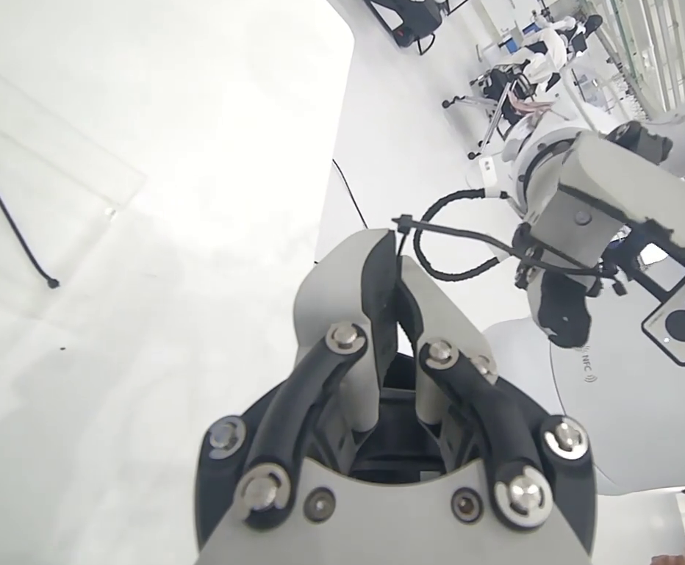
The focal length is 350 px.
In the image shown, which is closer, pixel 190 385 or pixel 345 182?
pixel 190 385

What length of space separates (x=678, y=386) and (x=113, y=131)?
50.7 centimetres

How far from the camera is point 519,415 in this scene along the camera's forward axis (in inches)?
2.78

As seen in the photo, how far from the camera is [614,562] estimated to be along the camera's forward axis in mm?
2414

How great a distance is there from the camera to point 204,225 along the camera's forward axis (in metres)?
0.304

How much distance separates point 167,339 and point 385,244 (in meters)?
0.206

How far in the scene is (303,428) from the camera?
75 millimetres

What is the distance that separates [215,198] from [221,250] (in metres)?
0.048

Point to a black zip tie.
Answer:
(462, 236)

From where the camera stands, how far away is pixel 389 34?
241.8 centimetres

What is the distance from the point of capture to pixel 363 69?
6.710 ft

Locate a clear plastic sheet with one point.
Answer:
(62, 162)

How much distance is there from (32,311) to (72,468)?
0.089 meters

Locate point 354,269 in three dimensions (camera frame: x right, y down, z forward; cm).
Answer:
(0.4, -0.4, 10.5)

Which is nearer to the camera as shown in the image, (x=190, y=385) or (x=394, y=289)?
(x=394, y=289)

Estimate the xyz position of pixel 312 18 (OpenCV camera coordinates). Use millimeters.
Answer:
(-49, -407, 516)

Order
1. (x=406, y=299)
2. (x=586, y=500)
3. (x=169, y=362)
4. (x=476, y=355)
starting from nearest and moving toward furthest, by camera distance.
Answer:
(x=586, y=500)
(x=476, y=355)
(x=406, y=299)
(x=169, y=362)

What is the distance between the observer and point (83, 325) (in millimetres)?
231

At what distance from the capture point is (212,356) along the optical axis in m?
0.279
